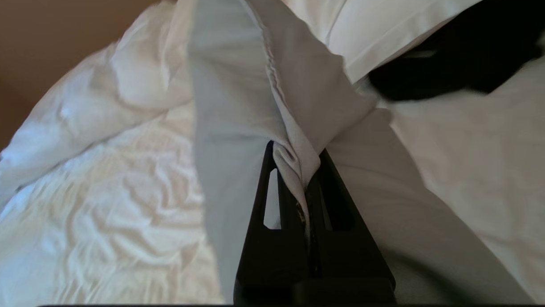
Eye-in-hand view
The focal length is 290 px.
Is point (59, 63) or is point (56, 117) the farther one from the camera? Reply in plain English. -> Point (59, 63), by depth.
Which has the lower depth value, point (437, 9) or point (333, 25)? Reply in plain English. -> Pretty sure it's point (437, 9).
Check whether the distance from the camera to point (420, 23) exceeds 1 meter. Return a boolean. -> False
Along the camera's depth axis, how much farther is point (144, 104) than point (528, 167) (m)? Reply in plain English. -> Around 0.621 meters deeper.
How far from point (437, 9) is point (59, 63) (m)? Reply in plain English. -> Just about 2.619 meters.
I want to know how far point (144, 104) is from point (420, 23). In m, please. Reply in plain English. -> Approximately 0.967 meters.
